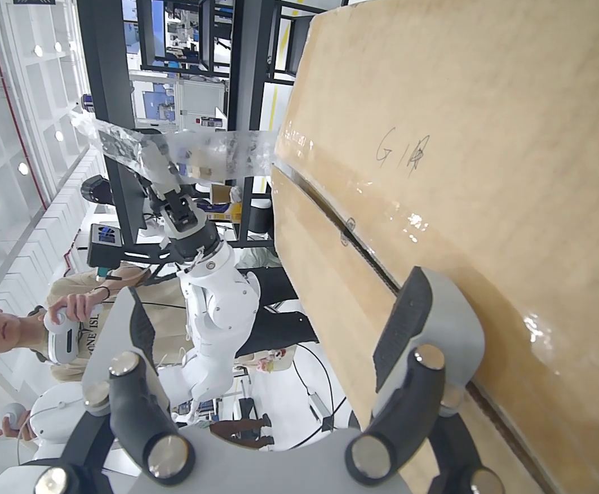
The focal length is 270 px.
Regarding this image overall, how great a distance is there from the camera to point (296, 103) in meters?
0.25

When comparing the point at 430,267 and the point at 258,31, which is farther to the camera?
the point at 258,31

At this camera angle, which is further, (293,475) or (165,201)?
(165,201)

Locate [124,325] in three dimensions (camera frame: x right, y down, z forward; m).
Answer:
(-0.059, 0.027, 0.086)

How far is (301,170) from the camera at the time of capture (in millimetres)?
241

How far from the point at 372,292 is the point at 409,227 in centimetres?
4.4

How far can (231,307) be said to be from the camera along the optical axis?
1.292 feet

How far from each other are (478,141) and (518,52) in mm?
29

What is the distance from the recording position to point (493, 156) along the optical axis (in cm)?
9.6

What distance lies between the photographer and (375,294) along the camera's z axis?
15.1cm

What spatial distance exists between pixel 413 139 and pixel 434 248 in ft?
0.17

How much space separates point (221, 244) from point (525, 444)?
349 millimetres

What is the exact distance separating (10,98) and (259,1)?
577.7 cm

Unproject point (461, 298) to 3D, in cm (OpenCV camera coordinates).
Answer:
(5.2, 1.7, 8.8)

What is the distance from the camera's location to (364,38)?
16.2cm

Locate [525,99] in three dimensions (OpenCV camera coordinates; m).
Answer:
(0.071, -0.046, 0.086)

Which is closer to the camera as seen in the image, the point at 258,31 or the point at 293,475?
the point at 293,475

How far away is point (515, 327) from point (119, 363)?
0.395 ft

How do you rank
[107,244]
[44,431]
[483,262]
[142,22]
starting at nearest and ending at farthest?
[483,262] → [107,244] → [44,431] → [142,22]

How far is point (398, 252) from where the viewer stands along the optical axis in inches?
5.38

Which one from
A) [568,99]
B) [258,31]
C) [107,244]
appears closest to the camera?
[568,99]

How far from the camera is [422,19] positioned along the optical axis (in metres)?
0.12

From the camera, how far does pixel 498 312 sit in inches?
3.61
